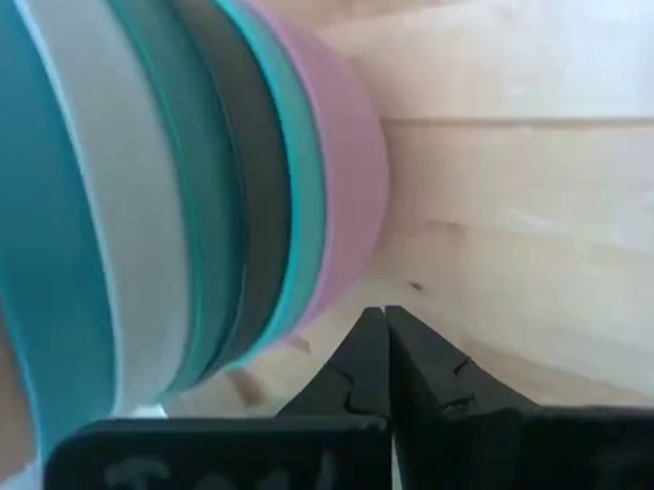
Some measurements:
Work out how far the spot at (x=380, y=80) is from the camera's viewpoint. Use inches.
7.8 inches
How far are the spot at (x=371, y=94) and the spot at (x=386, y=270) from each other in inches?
3.3 inches
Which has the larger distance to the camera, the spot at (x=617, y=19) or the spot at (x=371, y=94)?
the spot at (x=371, y=94)
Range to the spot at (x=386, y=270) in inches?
8.6 inches
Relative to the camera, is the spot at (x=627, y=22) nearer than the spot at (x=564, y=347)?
yes
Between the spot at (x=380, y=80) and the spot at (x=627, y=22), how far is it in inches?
3.7 inches
